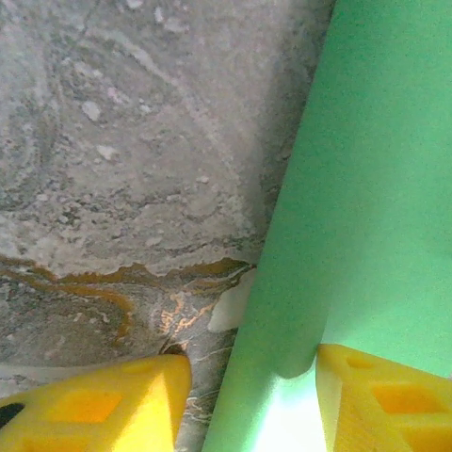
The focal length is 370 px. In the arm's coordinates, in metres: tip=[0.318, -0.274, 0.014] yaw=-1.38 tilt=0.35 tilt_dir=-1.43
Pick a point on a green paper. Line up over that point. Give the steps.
Green paper: at (403, 226)
Going straight down, the gripper lands at: (245, 365)
Offset right in the picture ~ 0.037 m
Offset up in the picture ~ 0.035 m
Picture right, in the arm's axes = (cos(yaw), sin(yaw)) = (cos(-1.38), sin(-1.38)) = (0.190, -0.982)
Picture up, in the arm's axes = (-sin(yaw), cos(yaw)) = (0.982, 0.190)
Move = offset right * picture right + offset up * picture up = 0.037 * (0.190, -0.982) + 0.035 * (0.982, 0.190) = (0.041, -0.030) m
Target = tip + move = (0.318, -0.274) + (0.041, -0.030) = (0.359, -0.304) m
Length of the move = sqrt(0.041**2 + (-0.030)**2) = 0.051 m
Lined up to begin with (within 0.02 m)? 0.051 >= 0.02, so no
